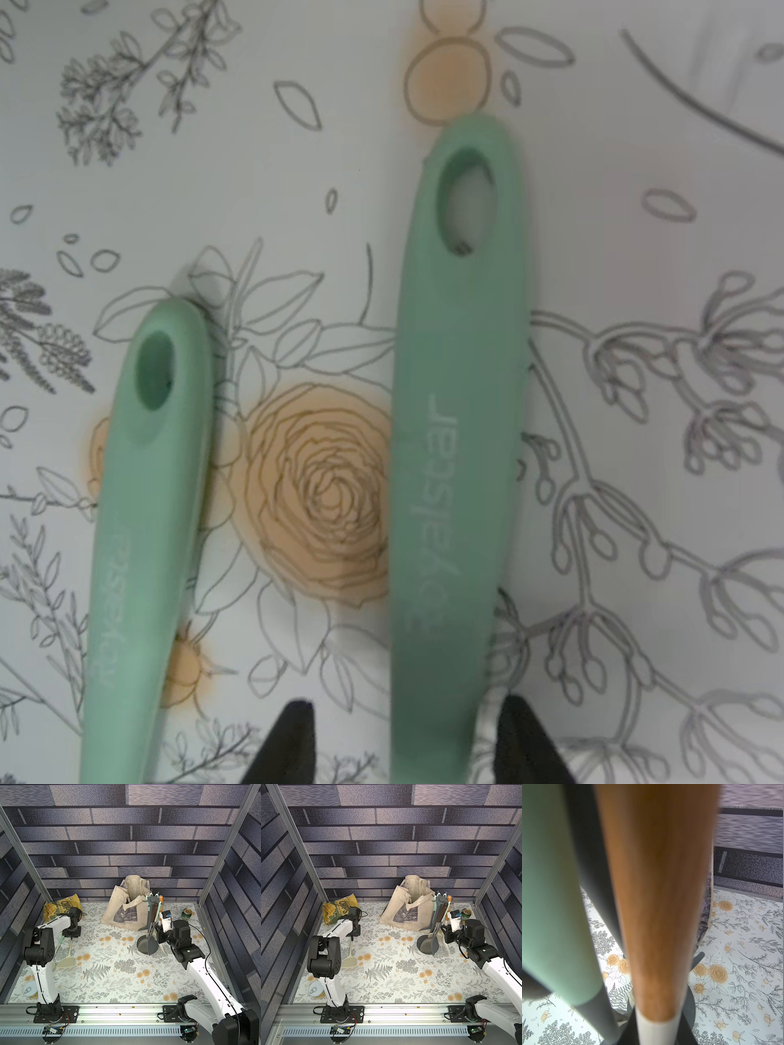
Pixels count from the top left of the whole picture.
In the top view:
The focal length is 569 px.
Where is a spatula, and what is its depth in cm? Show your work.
Pixel: (454, 470)
Opposite edges: (389, 510), (512, 516)
Size in the image = sqrt((512 - 389)^2 + (516 - 510)^2) = 123 px
Real size: about 1.9 cm
Depth = focal length * real size / size in the image = 569 * 1.9 / 123 = 8.8 cm
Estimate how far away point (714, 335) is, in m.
0.078
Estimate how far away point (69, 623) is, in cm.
13.0
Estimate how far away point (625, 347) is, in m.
0.082
